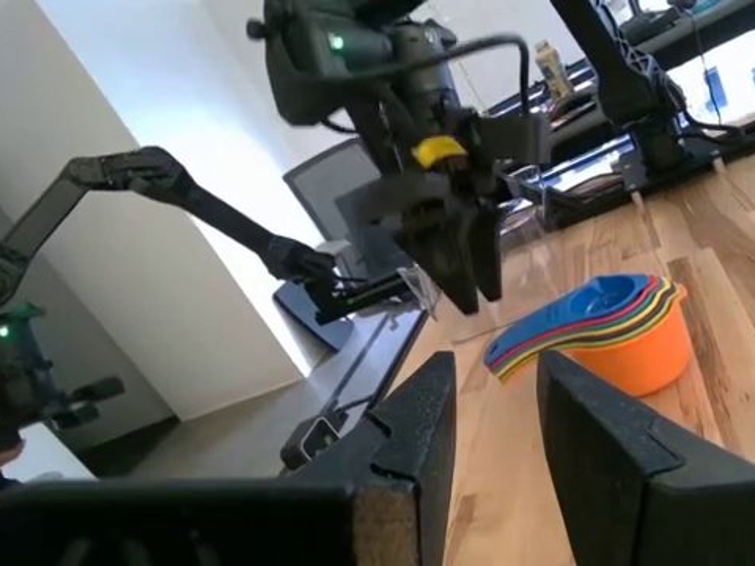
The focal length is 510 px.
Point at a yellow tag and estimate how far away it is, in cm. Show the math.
Location: (438, 148)
Edge pixels: (416, 157), (457, 142)
Span in the image = sqrt((457 - 416)^2 + (157 - 142)^2) = 44 px
Physical span ≈ 3.0 cm
Depth = focal length * physical span / span in the image = 510 * 3.0 / 44 = 34.8 cm
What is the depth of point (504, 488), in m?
0.353
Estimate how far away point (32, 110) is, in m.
2.811
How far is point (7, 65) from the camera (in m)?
2.719
